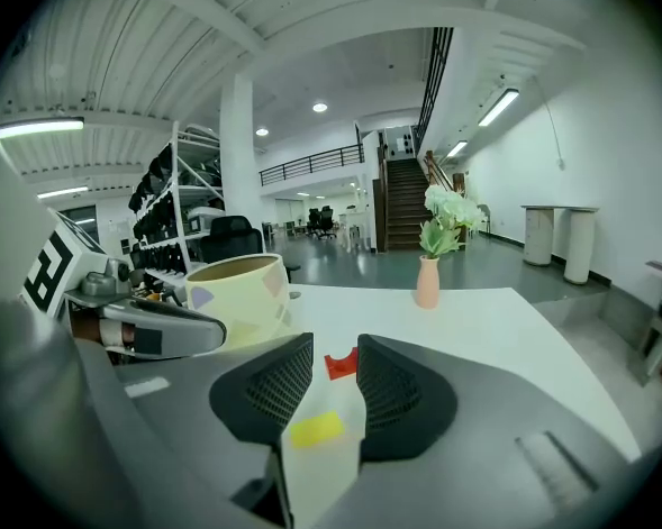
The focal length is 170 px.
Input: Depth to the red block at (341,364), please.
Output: 9.9 in.
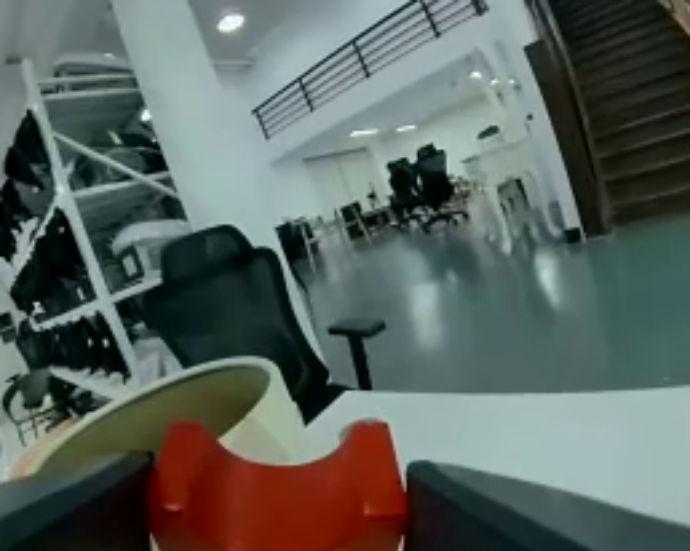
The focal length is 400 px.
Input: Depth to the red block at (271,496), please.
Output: 3.7 in.
